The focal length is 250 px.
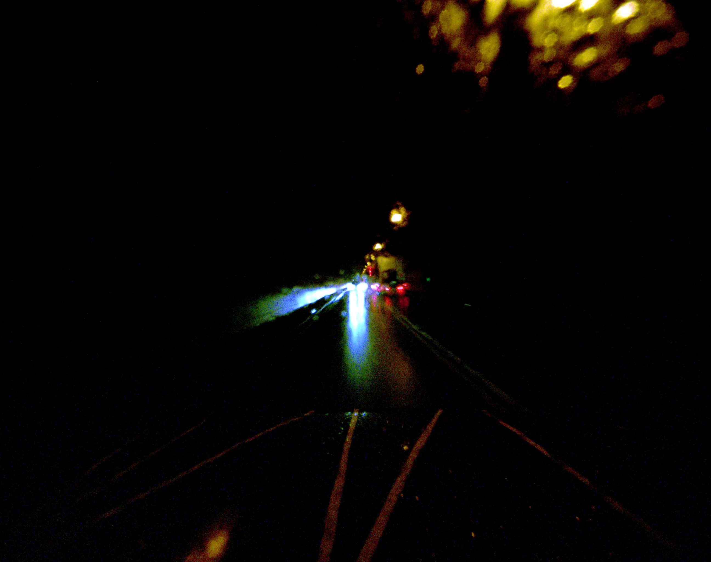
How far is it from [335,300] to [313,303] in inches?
176

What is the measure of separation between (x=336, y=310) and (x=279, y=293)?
4372mm

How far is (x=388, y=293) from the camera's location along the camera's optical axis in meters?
21.0

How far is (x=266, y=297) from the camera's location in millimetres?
9689

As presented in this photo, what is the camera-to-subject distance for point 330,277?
1238 inches

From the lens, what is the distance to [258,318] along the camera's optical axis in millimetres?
8596

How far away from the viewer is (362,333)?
26.7 ft

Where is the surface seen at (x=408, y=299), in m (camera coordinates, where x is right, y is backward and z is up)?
(4.18, -20.34, -1.26)

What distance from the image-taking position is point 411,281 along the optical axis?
21229mm

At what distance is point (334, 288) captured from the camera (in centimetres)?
3548

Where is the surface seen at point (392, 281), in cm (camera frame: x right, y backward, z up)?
(288, -1998, 18)

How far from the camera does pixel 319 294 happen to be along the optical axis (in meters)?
22.2

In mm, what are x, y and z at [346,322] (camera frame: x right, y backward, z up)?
(-435, -10399, -1627)

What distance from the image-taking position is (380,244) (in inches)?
830
